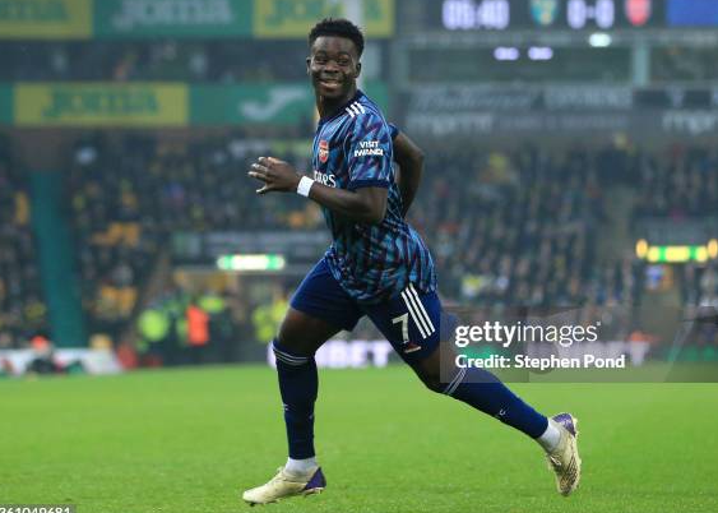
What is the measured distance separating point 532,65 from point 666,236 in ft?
16.7

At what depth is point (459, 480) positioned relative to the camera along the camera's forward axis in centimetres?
812

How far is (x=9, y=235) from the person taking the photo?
106 ft

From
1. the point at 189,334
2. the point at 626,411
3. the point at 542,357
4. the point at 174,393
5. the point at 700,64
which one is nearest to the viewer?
the point at 542,357

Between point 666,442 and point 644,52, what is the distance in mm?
24096

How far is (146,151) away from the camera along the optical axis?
35.7 meters

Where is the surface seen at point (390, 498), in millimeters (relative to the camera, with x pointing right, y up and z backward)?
(160, -1213, -7346)

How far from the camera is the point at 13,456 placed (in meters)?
9.93

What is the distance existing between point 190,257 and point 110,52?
7.00m

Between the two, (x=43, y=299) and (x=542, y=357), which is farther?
(x=43, y=299)

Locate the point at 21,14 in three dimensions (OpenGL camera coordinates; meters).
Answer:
(-7.88, 5.64, -34.17)

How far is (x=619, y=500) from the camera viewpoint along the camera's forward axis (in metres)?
7.13

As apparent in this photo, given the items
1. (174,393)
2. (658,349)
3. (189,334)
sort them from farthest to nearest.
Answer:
(189,334) > (174,393) > (658,349)

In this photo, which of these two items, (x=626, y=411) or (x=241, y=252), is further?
(x=241, y=252)

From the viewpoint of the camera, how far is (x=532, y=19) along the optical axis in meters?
32.7

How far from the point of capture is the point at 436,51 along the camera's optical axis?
34.0 metres

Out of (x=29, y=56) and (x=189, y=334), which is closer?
(x=189, y=334)

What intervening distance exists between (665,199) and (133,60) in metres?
13.3

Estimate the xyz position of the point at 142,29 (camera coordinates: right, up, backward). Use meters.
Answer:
(-5.06, 5.29, -34.21)

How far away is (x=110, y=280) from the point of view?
31.5 metres

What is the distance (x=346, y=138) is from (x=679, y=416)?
7.26 meters

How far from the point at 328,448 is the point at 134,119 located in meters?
25.6

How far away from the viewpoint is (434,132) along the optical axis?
1341 inches
